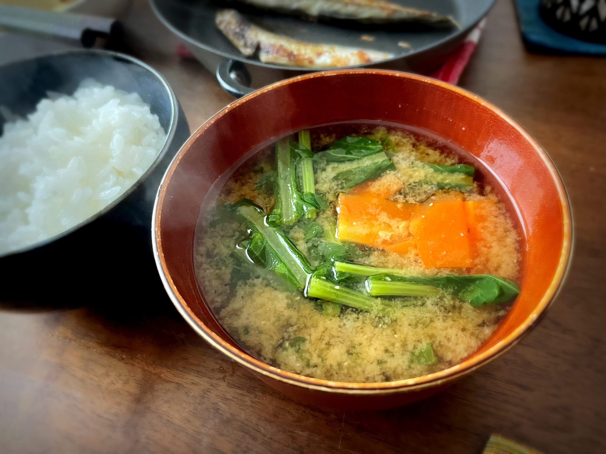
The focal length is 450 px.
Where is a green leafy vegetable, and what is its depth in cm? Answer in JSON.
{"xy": [452, 285], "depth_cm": 13.1}
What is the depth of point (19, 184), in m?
0.17
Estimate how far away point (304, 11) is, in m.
0.24
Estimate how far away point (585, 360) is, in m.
0.13
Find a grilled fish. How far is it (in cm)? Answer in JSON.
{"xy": [288, 45], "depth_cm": 21.3}
